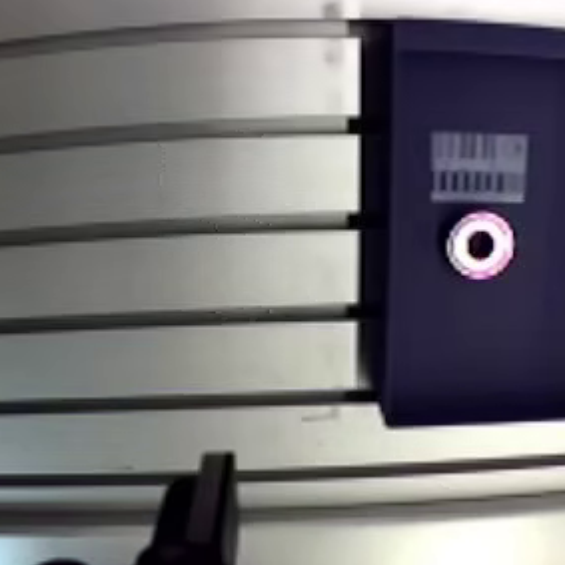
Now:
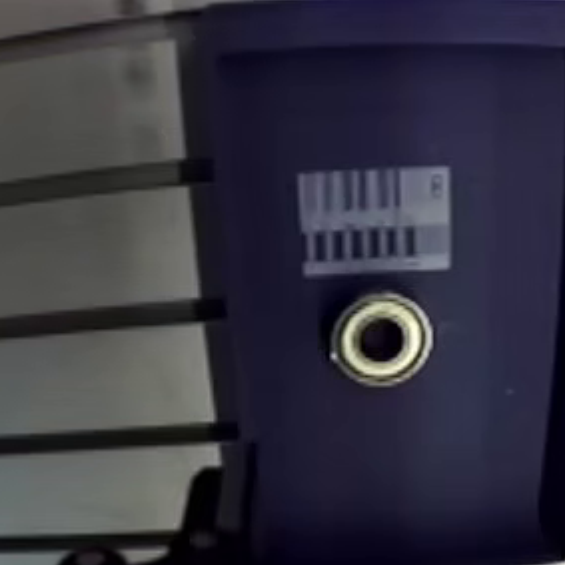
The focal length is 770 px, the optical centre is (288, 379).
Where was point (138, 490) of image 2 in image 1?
[293, 355]
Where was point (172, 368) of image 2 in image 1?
[331, 262]
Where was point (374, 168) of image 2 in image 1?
[481, 133]
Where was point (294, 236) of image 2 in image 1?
[426, 173]
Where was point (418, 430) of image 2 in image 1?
[496, 316]
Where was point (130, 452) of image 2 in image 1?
[291, 325]
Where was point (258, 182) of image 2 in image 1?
[407, 135]
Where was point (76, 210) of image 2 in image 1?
[279, 144]
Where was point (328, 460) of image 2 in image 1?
[434, 335]
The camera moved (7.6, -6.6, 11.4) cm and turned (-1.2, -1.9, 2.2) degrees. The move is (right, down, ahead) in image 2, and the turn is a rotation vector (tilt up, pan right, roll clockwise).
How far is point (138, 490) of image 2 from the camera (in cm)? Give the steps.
Same point in image 1: (293, 355)
Lens distortion: small
Without the rotation = (293, 355) rotated by (1.2, 1.9, -2.2) degrees = (317, 338)
Disparity in x = 317 - 138 = 179 px
Pixels from centre = 317 - 288 = 29 px
Depth = (focal length * move right - pixels from centre * move ahead) / disparity = (770 * 7.6 - 29 * 11.4) / 179 = (5852 - 330.6) / 179 = 5521.4 / 179 = 30.8 cm
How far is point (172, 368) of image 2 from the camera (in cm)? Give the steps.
Same point in image 1: (331, 262)
Lens distortion: small
Without the rotation = (331, 262) rotated by (1.2, 1.9, -2.2) degrees = (352, 243)
Disparity in x = 352 - 172 = 180 px
Pixels from centre = 352 - 288 = 64 px
Depth = (focal length * move right - pixels from centre * move ahead) / disparity = (770 * 7.6 - 64 * 11.4) / 180 = (5852 - 729.6) / 180 = 5122.4 / 180 = 28.5 cm
